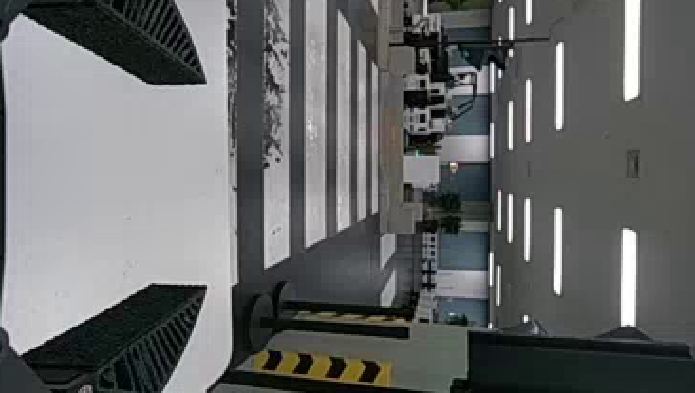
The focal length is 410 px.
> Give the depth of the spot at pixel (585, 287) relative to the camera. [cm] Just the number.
487.9
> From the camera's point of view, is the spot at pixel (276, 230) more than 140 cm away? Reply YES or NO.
YES
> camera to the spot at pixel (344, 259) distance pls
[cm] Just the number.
450.4
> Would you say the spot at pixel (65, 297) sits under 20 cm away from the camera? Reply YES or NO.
NO
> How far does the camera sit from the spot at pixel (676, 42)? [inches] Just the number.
114.2
